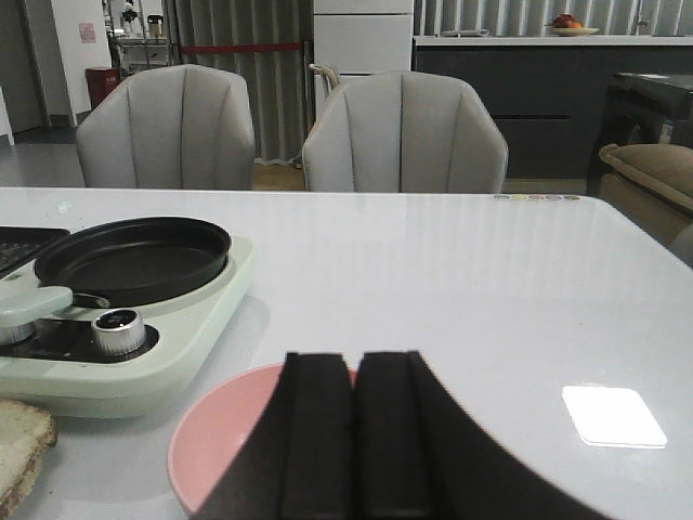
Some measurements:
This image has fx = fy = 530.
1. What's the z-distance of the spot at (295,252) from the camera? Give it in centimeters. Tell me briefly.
Depth: 67.4 centimeters.
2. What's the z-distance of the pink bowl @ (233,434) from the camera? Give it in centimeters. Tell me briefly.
Depth: 32.5 centimeters.
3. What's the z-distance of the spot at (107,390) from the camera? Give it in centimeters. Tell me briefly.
Depth: 35.3 centimeters.
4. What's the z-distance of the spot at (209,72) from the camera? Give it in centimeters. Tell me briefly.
Depth: 128.6 centimeters.
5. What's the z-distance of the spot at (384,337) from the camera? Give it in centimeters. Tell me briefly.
Depth: 48.9 centimeters.
